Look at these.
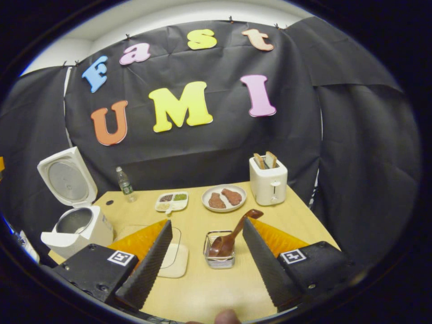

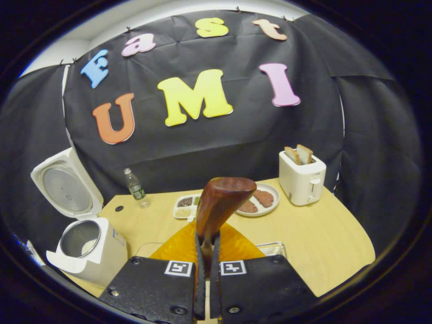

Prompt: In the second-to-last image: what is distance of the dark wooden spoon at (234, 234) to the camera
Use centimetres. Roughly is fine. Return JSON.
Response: {"value_cm": 29}

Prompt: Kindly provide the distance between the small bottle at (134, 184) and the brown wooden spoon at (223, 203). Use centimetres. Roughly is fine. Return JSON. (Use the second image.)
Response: {"value_cm": 61}

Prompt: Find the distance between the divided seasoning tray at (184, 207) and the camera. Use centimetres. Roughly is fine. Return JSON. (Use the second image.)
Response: {"value_cm": 56}

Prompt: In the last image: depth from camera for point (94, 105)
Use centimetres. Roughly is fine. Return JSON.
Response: {"value_cm": 57}

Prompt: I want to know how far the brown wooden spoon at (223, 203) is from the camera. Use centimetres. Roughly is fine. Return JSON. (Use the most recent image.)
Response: {"value_cm": 8}

